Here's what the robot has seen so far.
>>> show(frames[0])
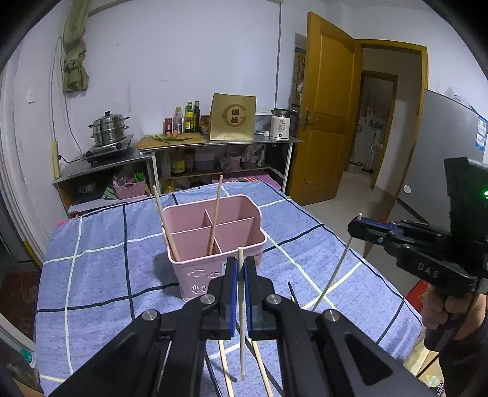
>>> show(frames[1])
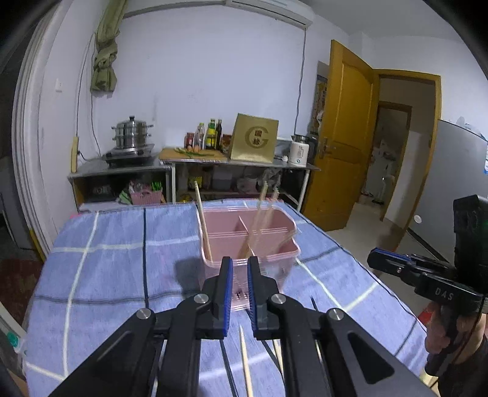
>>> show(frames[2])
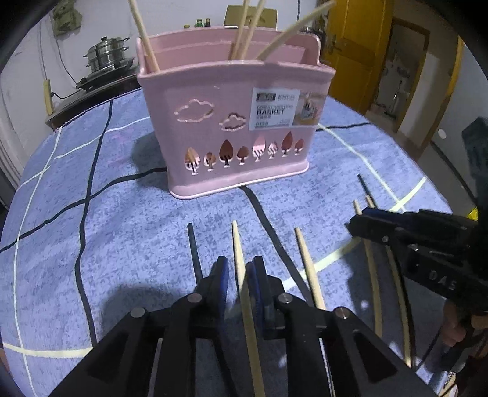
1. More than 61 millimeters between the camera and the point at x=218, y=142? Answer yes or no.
Yes
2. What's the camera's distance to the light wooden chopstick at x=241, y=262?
129 millimeters
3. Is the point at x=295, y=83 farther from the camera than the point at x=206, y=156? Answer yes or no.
No
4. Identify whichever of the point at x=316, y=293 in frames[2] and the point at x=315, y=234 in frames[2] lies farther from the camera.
The point at x=315, y=234 in frames[2]
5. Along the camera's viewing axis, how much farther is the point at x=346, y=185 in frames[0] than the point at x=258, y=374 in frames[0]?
2330 millimeters
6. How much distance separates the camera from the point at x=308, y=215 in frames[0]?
535 millimeters
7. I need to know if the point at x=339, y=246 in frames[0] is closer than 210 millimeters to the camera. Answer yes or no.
No
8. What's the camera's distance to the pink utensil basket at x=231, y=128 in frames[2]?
126 millimeters
